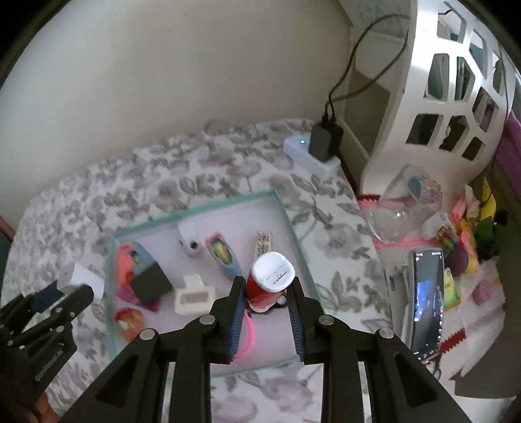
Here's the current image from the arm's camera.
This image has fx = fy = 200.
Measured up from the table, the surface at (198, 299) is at 2.9 cm.
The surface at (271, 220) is 0.0 cm above the table.
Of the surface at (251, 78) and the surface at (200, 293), the surface at (200, 293) is lower.
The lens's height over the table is 26.1 cm.
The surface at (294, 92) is 6.9 cm above the table.
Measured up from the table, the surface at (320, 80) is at 10.8 cm.
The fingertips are 13.1 cm off the table.
